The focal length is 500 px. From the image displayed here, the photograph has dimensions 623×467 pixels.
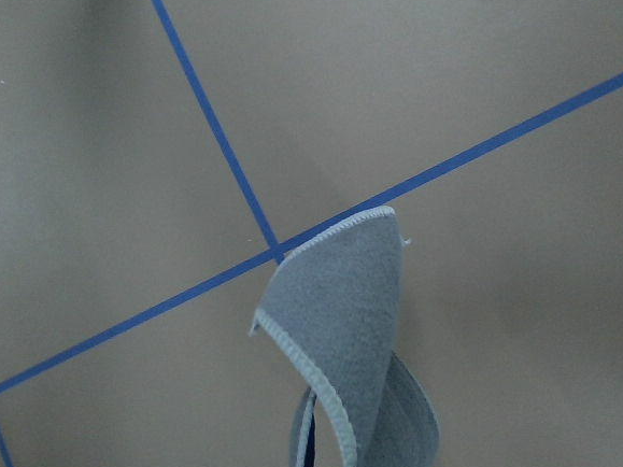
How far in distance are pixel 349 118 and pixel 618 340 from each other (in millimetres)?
294

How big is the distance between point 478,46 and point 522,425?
32.7 centimetres

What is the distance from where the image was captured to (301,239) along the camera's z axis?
47.2 cm

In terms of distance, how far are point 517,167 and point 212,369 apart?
34.3 centimetres

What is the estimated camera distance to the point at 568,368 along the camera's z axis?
41.6cm

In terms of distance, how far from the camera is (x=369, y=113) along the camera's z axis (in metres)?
0.454

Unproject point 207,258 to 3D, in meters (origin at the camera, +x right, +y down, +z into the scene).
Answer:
(-0.104, 0.025, 0.497)

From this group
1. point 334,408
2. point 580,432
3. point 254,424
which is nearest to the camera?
point 334,408

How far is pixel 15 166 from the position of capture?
21.81 inches

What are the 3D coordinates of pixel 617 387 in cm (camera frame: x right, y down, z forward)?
(24.9, 12.6, 40.7)

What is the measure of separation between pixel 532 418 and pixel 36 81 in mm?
601

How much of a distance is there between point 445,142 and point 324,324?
0.933ft

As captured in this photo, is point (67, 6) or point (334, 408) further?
point (67, 6)

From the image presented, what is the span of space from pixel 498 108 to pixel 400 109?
0.271 ft

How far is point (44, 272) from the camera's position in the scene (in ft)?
1.794

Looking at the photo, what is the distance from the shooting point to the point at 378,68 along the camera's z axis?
45.1 cm

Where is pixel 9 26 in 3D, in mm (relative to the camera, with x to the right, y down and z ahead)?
(-340, -233, 553)

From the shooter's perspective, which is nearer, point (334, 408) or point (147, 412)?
point (334, 408)

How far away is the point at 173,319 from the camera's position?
0.508 metres

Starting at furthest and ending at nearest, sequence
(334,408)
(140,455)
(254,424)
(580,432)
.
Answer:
1. (140,455)
2. (254,424)
3. (580,432)
4. (334,408)

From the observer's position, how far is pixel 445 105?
437mm

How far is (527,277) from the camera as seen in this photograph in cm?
42.3

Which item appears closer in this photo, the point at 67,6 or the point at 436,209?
the point at 436,209
